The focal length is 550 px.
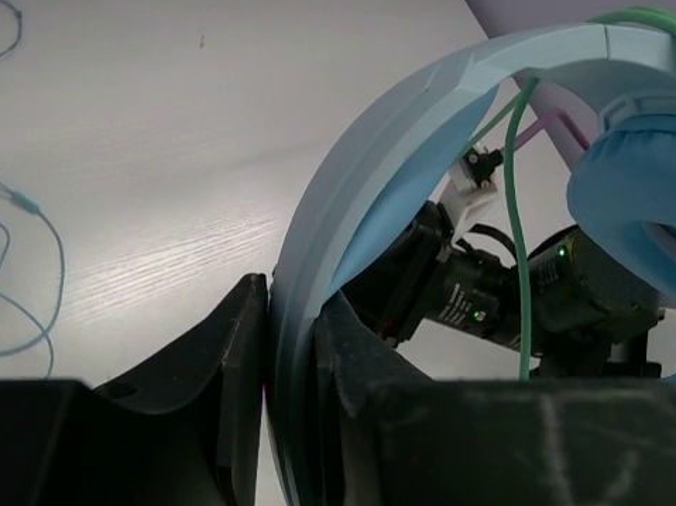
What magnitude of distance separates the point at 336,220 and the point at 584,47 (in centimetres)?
7.4

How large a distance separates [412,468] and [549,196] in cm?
79.3

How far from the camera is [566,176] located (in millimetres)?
795

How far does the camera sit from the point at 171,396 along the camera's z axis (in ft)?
0.23

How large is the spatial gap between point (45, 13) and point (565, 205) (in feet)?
2.24

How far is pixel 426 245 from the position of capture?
358 millimetres

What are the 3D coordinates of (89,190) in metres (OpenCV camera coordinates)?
(-0.233, -0.058, 0.503)

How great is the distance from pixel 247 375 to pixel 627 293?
30.1cm

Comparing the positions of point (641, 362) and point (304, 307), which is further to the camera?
point (641, 362)

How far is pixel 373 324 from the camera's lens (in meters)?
0.39

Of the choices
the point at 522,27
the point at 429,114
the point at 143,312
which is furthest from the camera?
the point at 522,27

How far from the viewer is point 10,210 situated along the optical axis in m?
0.47

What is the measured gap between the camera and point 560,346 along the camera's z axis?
0.39 m

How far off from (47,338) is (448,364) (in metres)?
0.39

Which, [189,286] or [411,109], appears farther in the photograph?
[189,286]

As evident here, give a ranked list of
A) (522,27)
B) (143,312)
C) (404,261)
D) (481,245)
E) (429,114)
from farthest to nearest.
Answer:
(522,27) → (481,245) → (143,312) → (404,261) → (429,114)

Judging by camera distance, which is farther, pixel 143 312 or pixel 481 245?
pixel 481 245

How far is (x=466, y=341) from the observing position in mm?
623

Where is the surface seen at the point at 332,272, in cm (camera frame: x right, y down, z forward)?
(-0.1, 0.4, 11.9)

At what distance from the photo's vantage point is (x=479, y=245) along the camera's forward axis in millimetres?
681

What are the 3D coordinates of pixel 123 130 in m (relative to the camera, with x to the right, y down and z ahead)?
(-0.216, -0.123, 0.539)

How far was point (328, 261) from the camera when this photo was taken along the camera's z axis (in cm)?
11.7

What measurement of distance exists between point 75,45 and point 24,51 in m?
0.05
